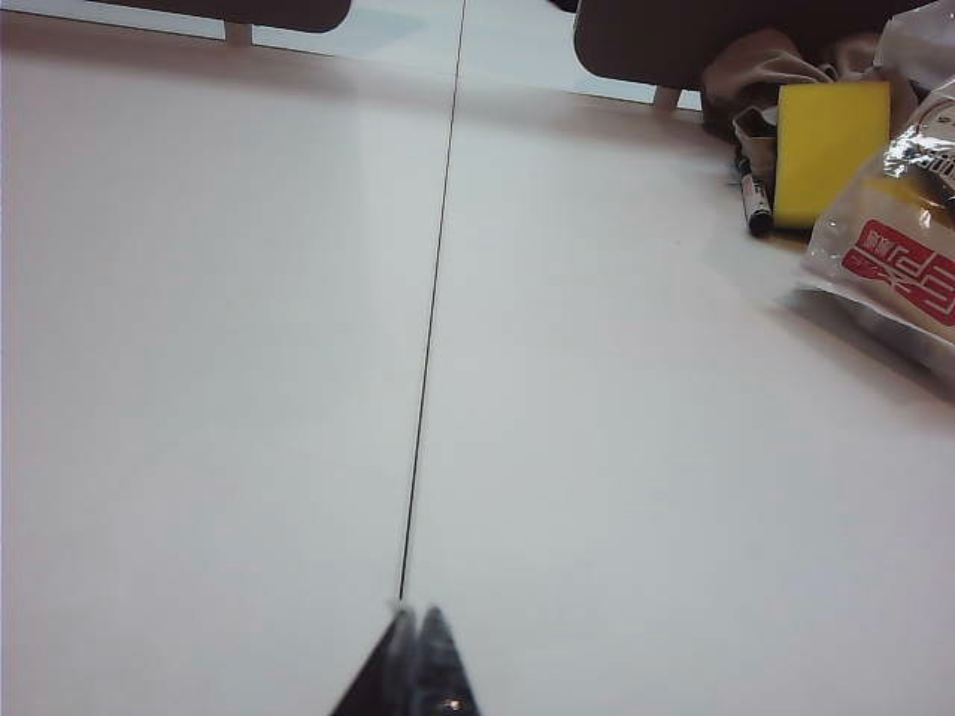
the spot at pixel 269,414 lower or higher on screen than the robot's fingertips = higher
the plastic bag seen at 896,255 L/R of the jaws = right
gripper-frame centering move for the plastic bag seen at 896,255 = right 8.5 in and down 2.3 in
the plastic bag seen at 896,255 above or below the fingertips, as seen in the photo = above
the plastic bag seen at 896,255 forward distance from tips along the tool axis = 10.7 in
